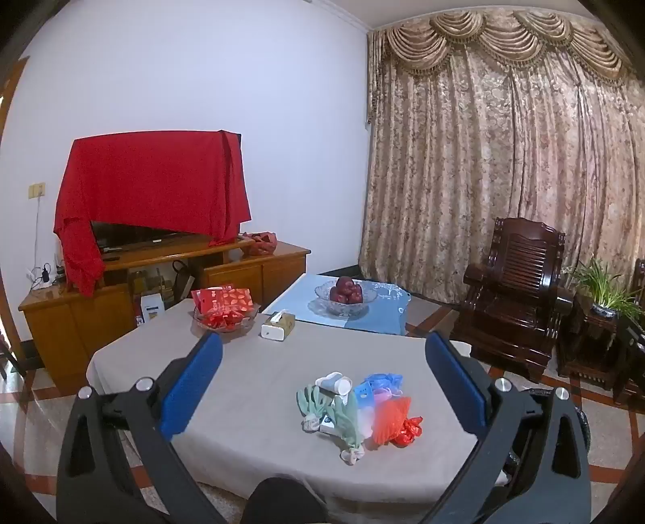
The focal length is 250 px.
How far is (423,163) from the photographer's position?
2.318 metres

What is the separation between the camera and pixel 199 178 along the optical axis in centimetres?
127.1

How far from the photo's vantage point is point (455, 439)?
0.407m

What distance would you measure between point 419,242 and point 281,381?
2258 mm

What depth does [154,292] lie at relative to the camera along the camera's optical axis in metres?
1.247

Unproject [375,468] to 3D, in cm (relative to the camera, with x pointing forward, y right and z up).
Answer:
(36.6, 10.2, -41.2)

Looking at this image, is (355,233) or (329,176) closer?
(329,176)

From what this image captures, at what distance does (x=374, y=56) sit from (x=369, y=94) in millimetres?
621

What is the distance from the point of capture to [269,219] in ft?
6.718

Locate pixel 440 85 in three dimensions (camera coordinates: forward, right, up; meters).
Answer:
(1.961, 1.257, 1.952)

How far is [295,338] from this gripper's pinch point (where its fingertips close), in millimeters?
768

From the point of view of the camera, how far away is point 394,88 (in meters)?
2.336

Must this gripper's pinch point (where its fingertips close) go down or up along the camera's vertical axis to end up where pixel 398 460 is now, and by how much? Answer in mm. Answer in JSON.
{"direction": "down", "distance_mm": 374}

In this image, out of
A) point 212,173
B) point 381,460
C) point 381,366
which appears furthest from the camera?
point 212,173

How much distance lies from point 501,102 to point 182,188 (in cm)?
277.4

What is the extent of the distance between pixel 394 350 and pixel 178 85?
6.579 feet

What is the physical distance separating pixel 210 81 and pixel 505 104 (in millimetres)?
2582

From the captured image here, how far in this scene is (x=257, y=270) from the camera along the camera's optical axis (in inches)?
63.00

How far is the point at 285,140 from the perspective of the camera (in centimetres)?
196.2

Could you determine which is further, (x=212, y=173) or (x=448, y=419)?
(x=212, y=173)

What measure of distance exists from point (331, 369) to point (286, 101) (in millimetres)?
2126

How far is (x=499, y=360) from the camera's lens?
1.313 m

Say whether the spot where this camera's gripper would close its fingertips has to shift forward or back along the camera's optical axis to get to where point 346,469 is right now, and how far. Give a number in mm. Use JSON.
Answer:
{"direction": "forward", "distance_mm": 238}

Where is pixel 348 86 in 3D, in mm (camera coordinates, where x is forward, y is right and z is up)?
(2308, 270, 2049)

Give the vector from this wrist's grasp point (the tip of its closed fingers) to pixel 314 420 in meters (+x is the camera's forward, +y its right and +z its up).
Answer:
(0.343, -0.023, -0.311)

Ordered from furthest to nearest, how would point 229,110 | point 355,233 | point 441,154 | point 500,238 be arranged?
point 355,233 → point 441,154 → point 500,238 → point 229,110
